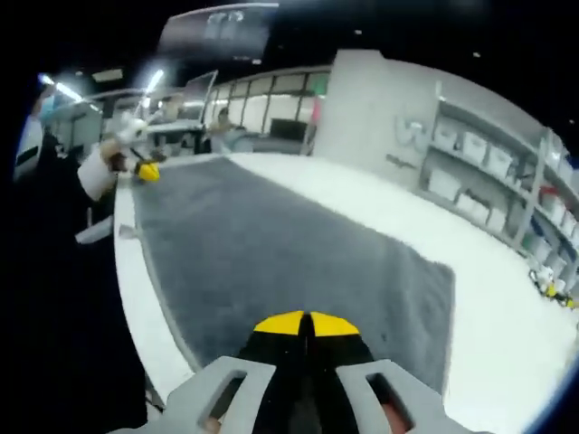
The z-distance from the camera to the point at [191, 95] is 63.1 centimetres.
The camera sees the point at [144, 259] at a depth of 15.1 centimetres.
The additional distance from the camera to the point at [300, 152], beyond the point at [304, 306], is 275.8 centimetres.
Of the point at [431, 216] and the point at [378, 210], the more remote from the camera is the point at [431, 216].
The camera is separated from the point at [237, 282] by 16.4 centimetres.
